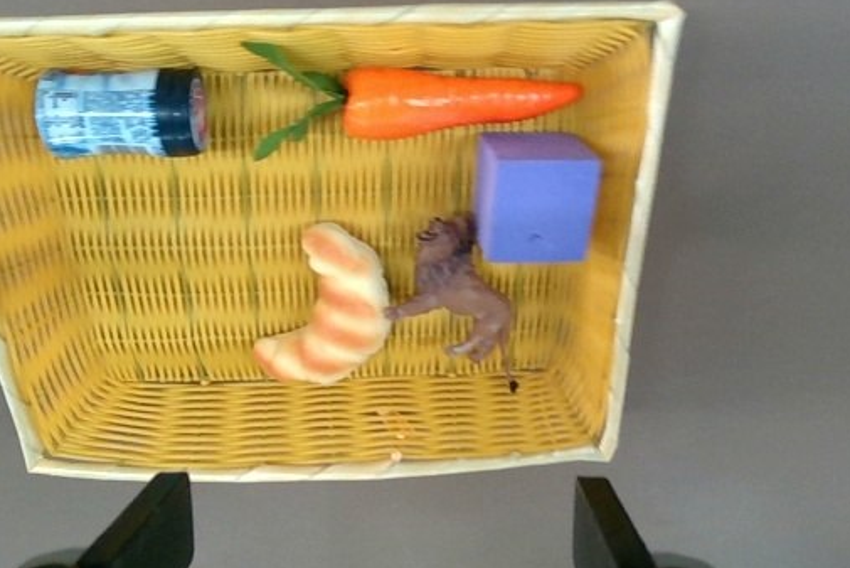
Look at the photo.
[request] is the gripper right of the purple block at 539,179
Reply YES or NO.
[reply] NO
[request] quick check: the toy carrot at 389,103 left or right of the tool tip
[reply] Left
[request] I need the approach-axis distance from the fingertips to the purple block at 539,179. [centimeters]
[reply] 20.9 cm
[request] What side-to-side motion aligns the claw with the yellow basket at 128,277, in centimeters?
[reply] 18.9 cm to the left
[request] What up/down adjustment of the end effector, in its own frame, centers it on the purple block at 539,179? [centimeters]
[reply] 7.7 cm up
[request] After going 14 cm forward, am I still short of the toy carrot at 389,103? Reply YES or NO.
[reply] YES
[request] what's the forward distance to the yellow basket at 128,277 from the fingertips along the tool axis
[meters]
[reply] 0.273 m
